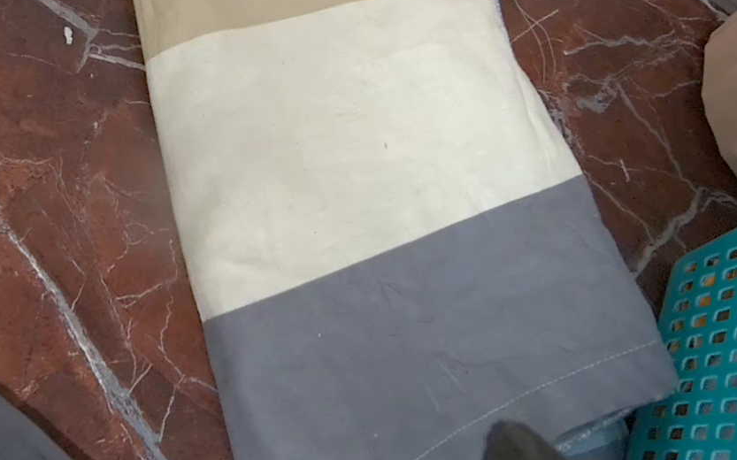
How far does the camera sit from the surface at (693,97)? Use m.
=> It's roughly 0.445 m from the lens.
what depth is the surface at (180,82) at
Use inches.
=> Roughly 9.9 in from the viewpoint.
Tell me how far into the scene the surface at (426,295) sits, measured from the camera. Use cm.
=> It's roughly 29.7 cm from the lens.
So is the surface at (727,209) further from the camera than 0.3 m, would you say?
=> Yes
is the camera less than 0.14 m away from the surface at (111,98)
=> No
